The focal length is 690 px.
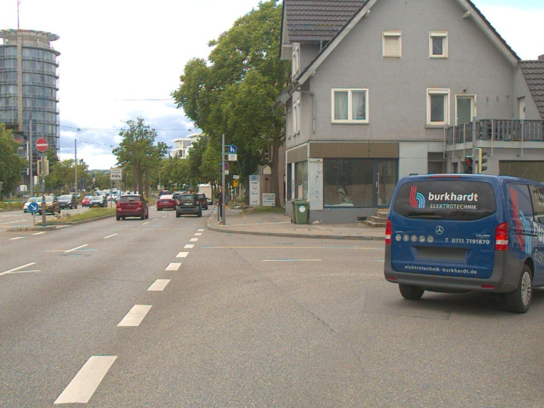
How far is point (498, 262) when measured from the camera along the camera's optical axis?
9054mm

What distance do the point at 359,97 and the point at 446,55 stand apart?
14.3ft

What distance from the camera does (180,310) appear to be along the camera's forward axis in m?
9.18

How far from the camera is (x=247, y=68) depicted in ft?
157

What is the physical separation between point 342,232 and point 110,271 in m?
13.0

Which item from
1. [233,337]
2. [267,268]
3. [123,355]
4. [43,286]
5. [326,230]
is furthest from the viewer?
[326,230]

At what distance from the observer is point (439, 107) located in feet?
105

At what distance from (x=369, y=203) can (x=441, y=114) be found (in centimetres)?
511

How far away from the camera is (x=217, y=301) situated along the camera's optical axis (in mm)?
9919

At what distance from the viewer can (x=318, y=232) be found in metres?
25.1

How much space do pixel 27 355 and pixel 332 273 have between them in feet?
28.1

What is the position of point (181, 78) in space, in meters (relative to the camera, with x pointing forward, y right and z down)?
(50.75, -6.63, -8.80)

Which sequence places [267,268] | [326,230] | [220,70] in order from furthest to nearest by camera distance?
[220,70], [326,230], [267,268]

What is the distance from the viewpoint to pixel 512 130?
27436mm

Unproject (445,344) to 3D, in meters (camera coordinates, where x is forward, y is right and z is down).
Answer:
(7.28, 1.81, 1.40)

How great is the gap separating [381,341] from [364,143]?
80.4 ft

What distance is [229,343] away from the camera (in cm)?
715

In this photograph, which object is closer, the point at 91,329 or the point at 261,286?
the point at 91,329

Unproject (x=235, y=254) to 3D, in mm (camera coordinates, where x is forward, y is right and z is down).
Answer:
(17710, -938, 1234)

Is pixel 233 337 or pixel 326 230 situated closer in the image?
pixel 233 337

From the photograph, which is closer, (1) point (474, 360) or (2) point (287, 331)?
(1) point (474, 360)

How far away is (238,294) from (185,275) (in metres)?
2.56

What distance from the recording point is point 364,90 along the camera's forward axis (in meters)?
31.4
